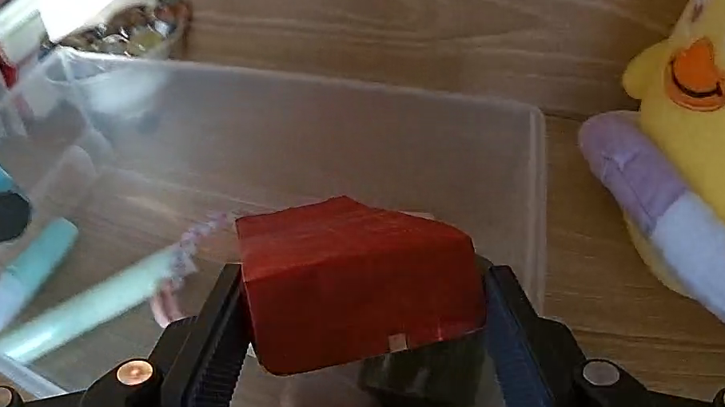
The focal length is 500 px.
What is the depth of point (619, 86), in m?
0.278
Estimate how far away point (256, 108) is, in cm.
22.2
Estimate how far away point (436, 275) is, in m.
0.105
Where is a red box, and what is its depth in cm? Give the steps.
Location: (343, 280)
Opposite edges: (247, 299), (473, 253)
Size in the image = sqrt((473 - 247)^2 + (299 - 253)^2) = 231 px
True size: about 5.0 cm
Distance = focal length * true size / size in the image = 500 * 5.0 / 231 = 10.8 cm
